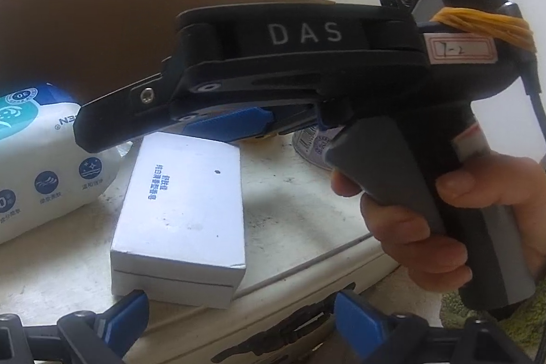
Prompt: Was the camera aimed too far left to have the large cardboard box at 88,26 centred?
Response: No.

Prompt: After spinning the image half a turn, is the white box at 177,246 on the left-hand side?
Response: No.

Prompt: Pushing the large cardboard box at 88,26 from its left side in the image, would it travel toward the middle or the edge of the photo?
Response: The middle.

